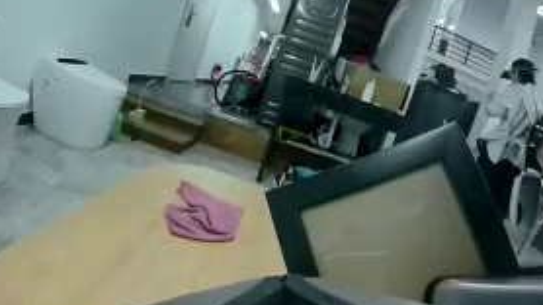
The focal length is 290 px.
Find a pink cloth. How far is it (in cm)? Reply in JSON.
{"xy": [204, 212], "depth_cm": 61.6}
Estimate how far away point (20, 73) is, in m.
1.47
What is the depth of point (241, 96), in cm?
334.9
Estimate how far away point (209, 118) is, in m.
2.66
